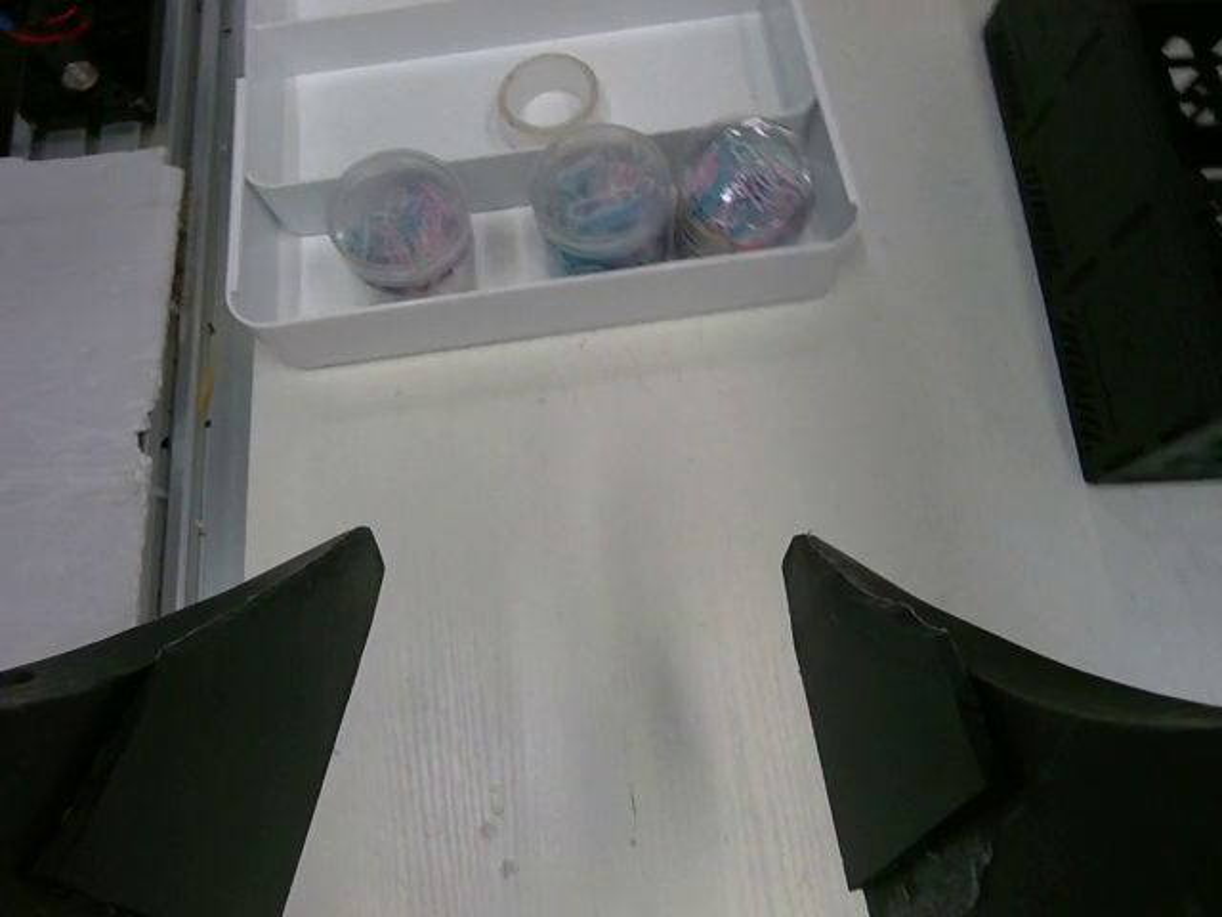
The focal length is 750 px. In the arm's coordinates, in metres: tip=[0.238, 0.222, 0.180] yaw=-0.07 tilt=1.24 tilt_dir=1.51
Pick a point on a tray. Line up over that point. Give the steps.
Tray: at (337, 86)
Spot straight below the gripper: (601, 650)
Offset right in the image ≈ -0.145 m
Offset up in the image ≈ 0.289 m
Image right, in the arm's axes = (cos(yaw), sin(yaw)) = (cos(-0.07), sin(-0.07)) = (0.998, -0.070)
Image up, in the arm's axes = (-sin(yaw), cos(yaw)) = (0.070, 0.998)
Move = offset right × image right + offset up × image up = -0.145 × (0.998, -0.070) + 0.289 × (0.070, 0.998) = (-0.124, 0.299) m
New position = tip + move = (0.238, 0.222) + (-0.124, 0.299) = (0.114, 0.521) m
Length of the move = √((-0.124)² + 0.299²) = 0.324 m
Lined up to begin with (within 0.02 m)? 0.324 ≥ 0.02, so no
